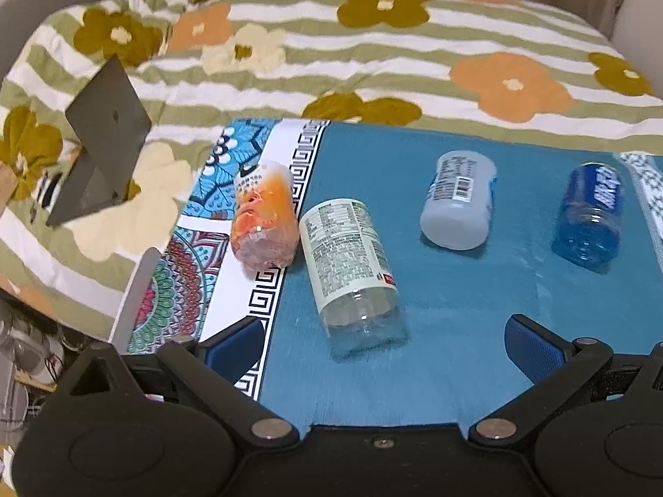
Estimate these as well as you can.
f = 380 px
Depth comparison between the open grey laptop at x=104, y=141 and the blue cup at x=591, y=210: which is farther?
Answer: the open grey laptop
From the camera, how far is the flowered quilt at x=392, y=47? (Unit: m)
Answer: 0.857 meters
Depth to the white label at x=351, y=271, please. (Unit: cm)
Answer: 26.1 centimeters
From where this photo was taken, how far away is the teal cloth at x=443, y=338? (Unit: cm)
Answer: 29.7 centimeters
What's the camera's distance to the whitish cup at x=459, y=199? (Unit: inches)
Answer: 11.9 inches
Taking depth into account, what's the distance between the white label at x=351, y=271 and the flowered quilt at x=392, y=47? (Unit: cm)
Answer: 76.7 centimeters
